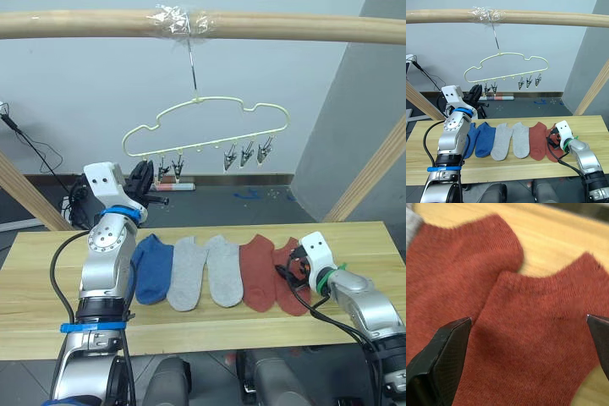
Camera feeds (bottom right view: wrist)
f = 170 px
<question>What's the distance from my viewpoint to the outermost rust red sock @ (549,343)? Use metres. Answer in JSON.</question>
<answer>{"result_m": 0.108}</answer>
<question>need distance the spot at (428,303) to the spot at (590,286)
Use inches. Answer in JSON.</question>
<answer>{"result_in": 4.8}</answer>
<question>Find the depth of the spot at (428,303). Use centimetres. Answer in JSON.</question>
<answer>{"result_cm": 12.2}</answer>
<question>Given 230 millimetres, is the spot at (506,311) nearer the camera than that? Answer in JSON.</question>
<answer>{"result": true}</answer>
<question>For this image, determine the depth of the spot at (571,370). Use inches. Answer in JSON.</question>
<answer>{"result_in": 4.1}</answer>
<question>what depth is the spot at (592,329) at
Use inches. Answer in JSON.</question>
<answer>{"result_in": 3.7}</answer>
